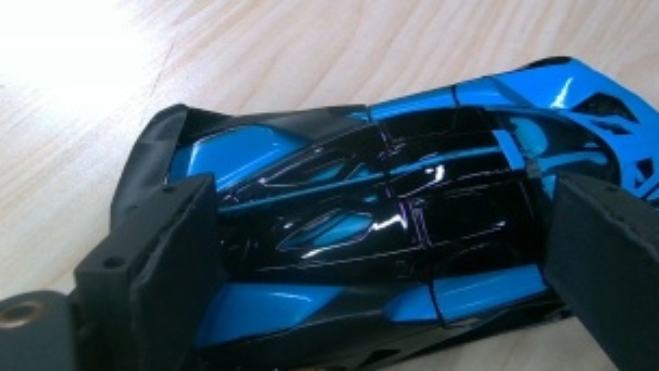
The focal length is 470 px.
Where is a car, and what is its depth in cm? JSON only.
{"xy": [384, 198], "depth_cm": 10.3}
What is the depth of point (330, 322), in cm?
9.5
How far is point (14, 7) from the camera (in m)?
0.200
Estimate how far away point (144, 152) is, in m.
0.098
